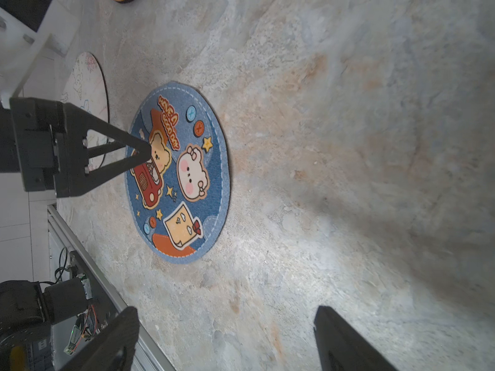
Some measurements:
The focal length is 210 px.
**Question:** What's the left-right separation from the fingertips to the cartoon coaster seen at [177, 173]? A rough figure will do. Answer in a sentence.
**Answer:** The sideways correction needed to align the end effector with the cartoon coaster seen at [177, 173] is 6 centimeters to the left.

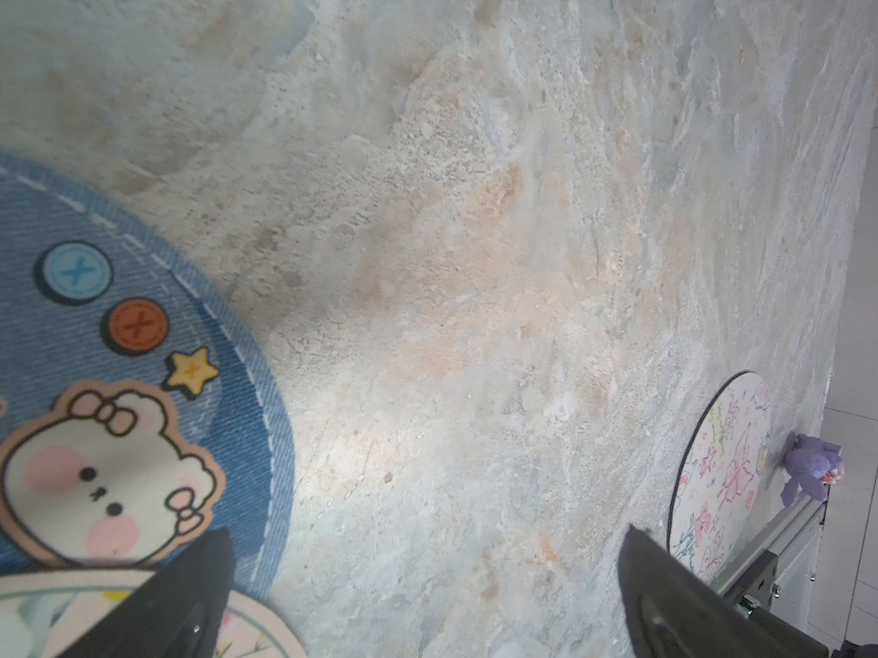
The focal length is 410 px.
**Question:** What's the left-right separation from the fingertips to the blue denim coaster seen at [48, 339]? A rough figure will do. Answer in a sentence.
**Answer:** The sideways correction needed to align the end effector with the blue denim coaster seen at [48, 339] is 9 centimeters to the left.

